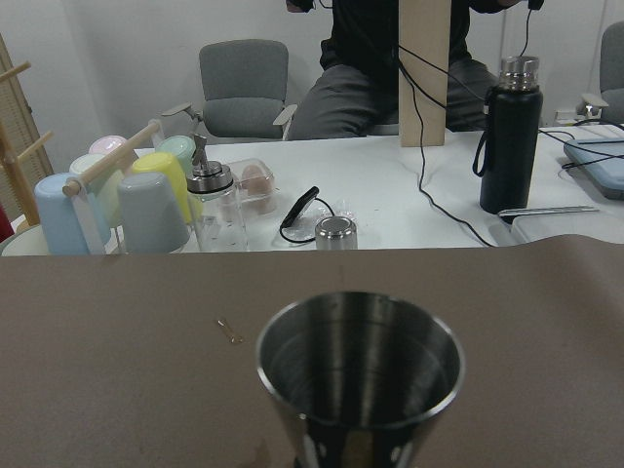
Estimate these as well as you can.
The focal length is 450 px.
more remote of the point at x=281, y=203 and the point at x=483, y=266: The point at x=281, y=203
the point at x=225, y=251 depth value: 527 mm
the point at x=21, y=276 observed depth: 461 mm
the point at x=66, y=210 camera distance: 510 mm
